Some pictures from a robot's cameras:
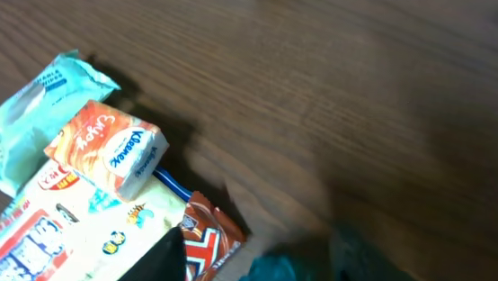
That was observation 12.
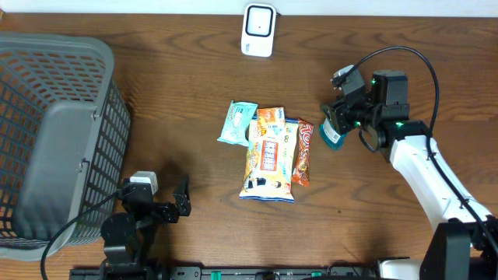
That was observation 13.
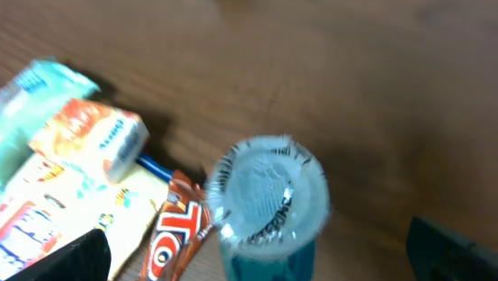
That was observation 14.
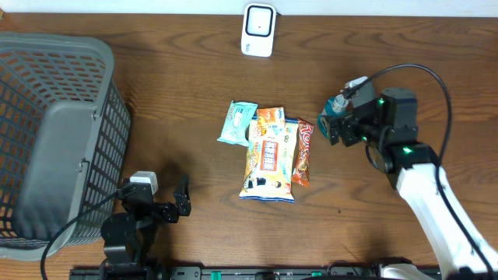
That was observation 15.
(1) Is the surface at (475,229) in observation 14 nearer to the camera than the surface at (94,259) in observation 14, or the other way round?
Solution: the surface at (94,259) in observation 14
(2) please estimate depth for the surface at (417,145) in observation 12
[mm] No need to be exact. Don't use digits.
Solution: two hundred twenty-nine millimetres
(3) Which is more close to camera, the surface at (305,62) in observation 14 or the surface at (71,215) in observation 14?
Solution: the surface at (71,215) in observation 14
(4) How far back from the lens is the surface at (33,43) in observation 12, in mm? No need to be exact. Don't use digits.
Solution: three hundred two millimetres
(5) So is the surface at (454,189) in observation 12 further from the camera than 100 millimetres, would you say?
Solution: yes
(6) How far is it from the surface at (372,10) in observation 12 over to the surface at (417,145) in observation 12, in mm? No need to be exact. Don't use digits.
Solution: one hundred thirty-five millimetres
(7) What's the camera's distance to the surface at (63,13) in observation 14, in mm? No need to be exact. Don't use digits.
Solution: three hundred thirty-one millimetres
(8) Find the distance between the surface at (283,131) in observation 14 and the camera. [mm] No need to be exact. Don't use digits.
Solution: two hundred sixty-seven millimetres
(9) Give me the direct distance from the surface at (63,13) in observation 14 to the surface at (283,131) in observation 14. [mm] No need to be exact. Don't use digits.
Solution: two hundred eighty-five millimetres
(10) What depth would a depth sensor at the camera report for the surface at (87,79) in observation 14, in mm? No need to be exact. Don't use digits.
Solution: two hundred sixty-seven millimetres
